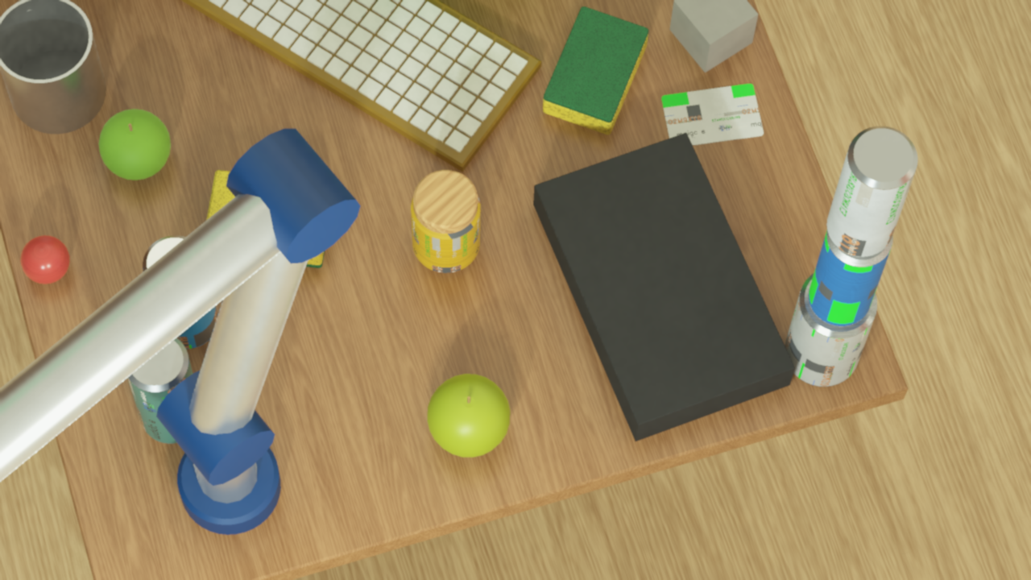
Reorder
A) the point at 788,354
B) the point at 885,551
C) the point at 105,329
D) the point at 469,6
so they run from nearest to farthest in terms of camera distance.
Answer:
the point at 105,329 < the point at 788,354 < the point at 469,6 < the point at 885,551

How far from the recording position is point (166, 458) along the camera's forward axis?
7.697ft

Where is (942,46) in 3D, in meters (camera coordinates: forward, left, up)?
(3.551, -0.559, 0.319)

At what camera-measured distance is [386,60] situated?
2482 mm

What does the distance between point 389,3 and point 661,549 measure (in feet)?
3.302

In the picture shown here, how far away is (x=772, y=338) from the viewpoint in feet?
7.721

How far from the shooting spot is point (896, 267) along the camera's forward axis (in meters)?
3.426

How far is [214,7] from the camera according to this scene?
250.4 cm

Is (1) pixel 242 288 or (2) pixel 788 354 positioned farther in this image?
(2) pixel 788 354

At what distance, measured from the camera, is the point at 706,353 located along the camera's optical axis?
2347 mm

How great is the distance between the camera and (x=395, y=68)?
2482 mm

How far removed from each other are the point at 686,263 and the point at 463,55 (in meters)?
0.295

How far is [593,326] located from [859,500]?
1026 millimetres

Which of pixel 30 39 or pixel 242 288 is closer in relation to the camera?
pixel 242 288

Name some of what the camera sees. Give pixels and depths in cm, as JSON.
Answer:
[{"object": "can", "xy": [845, 283], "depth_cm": 218.8}, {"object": "card", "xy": [714, 114], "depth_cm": 248.4}]

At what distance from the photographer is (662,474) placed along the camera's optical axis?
3.313 metres

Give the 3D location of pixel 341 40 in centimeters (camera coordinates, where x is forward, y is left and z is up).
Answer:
(248.9, 16.0, 22.9)

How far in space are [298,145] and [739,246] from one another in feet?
2.053
